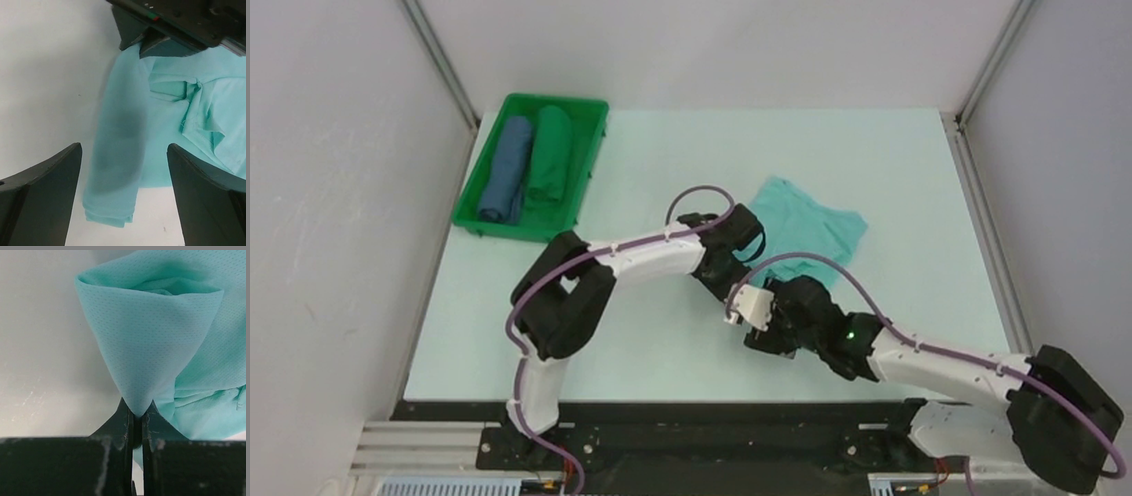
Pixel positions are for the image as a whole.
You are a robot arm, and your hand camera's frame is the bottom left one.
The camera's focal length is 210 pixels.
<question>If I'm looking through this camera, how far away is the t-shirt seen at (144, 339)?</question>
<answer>I'd estimate 100 mm.</answer>
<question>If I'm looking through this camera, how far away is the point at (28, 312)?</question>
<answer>I'd estimate 117 mm.</answer>
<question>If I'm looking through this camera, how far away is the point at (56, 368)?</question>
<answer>I'd estimate 146 mm.</answer>
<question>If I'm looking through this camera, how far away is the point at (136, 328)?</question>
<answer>I'd estimate 98 mm.</answer>
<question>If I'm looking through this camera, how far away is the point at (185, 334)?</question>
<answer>I'd estimate 104 mm.</answer>
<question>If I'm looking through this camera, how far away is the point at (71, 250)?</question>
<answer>I'd estimate 101 mm.</answer>
